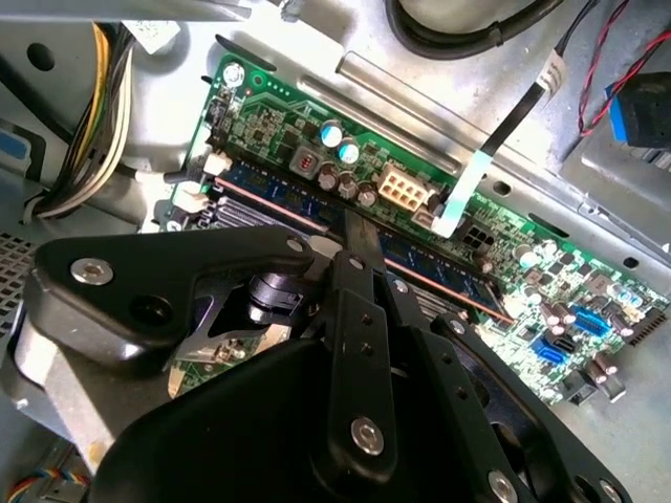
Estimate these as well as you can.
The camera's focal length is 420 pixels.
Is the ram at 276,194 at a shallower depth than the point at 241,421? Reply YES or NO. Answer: NO
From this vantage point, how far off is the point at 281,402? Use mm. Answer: The camera is 70 mm from the point at 281,402.
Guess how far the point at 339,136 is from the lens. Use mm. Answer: It's 162 mm away.
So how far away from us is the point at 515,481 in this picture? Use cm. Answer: Looks like 6.6 cm.
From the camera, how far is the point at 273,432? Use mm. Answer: Somewhere near 64 mm.
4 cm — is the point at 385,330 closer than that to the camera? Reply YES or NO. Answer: NO
